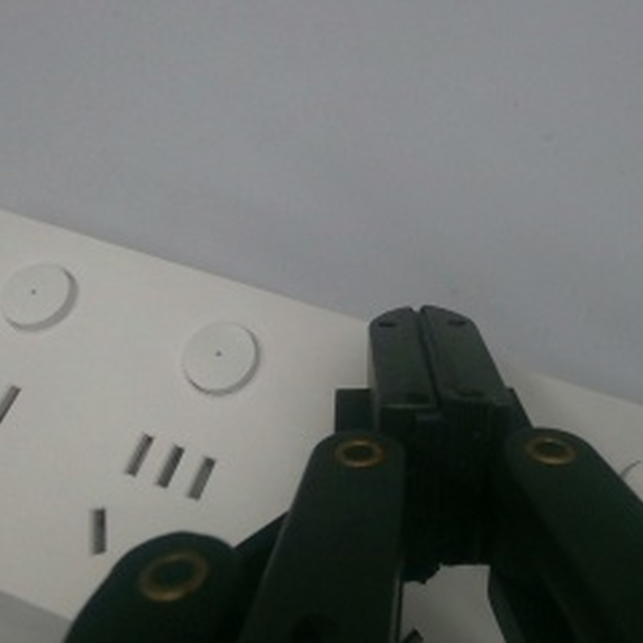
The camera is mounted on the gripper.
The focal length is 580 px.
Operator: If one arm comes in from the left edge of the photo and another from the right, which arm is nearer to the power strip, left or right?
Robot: Left
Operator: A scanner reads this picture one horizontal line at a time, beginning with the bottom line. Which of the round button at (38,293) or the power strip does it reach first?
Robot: The power strip
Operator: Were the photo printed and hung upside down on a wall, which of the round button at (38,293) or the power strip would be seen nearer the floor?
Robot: The round button
